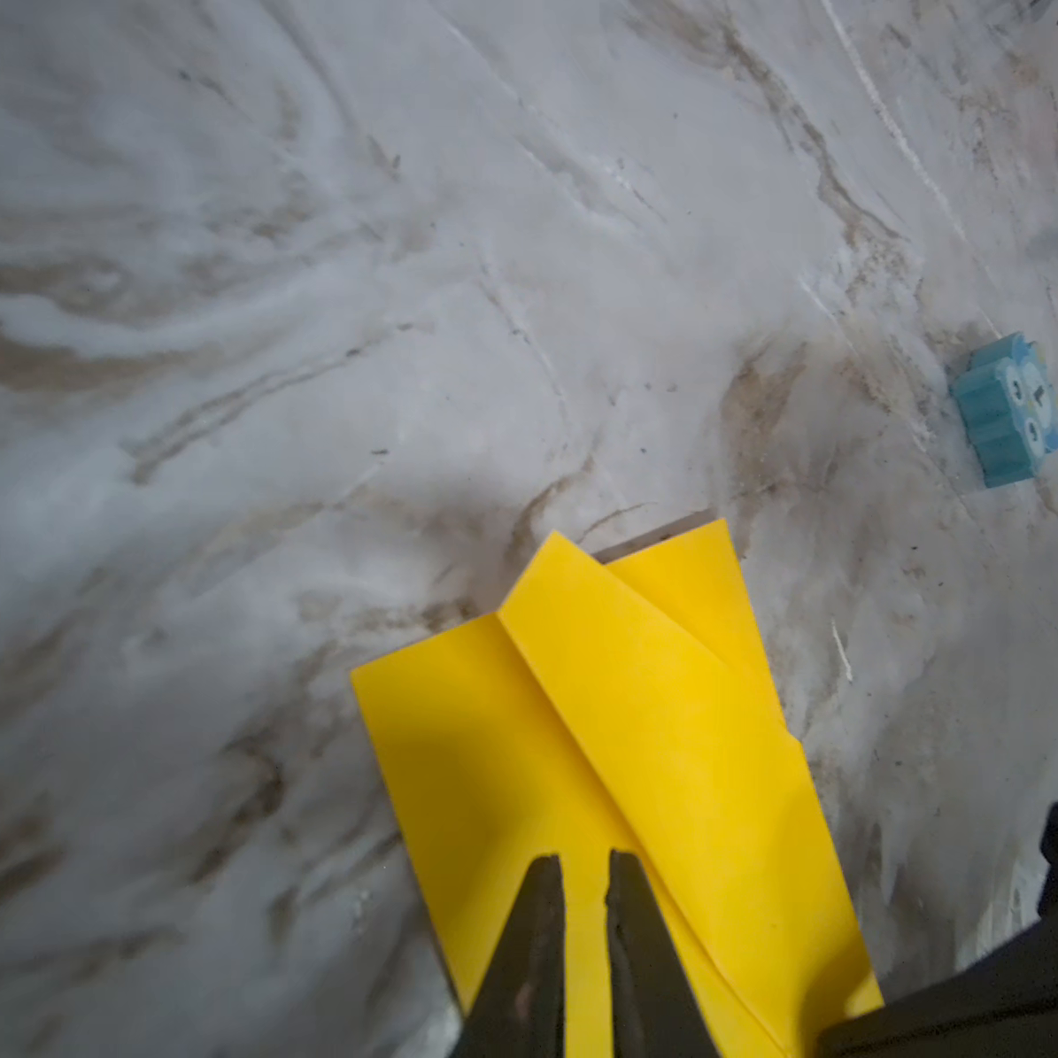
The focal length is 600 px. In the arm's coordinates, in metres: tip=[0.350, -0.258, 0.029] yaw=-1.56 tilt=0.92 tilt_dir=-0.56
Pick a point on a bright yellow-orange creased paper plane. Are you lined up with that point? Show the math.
Bright yellow-orange creased paper plane: pixel (578, 728)
Going straight down, the gripper lands at: (520, 877)
Gap right in the image: about 0.010 m
Gap up in the image: about 0.025 m
Image right, in the arm's axes = (cos(yaw), sin(yaw)) = (cos(-1.56), sin(-1.56)) = (0.011, -1.000)
Image up, in the arm's axes = (-sin(yaw), cos(yaw)) = (1.000, 0.011)
Move = gap right * image right + gap up * image up = 0.010 * (0.011, -1.000) + 0.025 * (1.000, 0.011) = (0.025, -0.010) m
New position = tip + move = (0.350, -0.258) + (0.025, -0.010) = (0.375, -0.268) m
Length of the move = sqrt(0.025^2 + (-0.010)^2) = 0.027 m
Lined up (within 0.02 m)? 0.027 >= 0.02, so no
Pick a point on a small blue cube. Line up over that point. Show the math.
Small blue cube: pixel (1003, 396)
Going straight down, the gripper lands at: (520, 877)
Gap right in the image: about 0.215 m
Gap up in the image: about 0.150 m
Image right, in the arm's axes = (cos(yaw), sin(yaw)) = (cos(-1.56), sin(-1.56)) = (0.011, -1.000)
Image up, in the arm's axes = (-sin(yaw), cos(yaw)) = (1.000, 0.011)
Move = gap right * image right + gap up * image up = 0.215 * (0.011, -1.000) + 0.150 * (1.000, 0.011) = (0.152, -0.213) m
New position = tip + move = (0.350, -0.258) + (0.152, -0.213) = (0.502, -0.471) m
Length of the move = sqrt(0.152^2 + (-0.213)^2) = 0.262 m
Lined up already (within 0.02 m)? 0.262 >= 0.02, so no
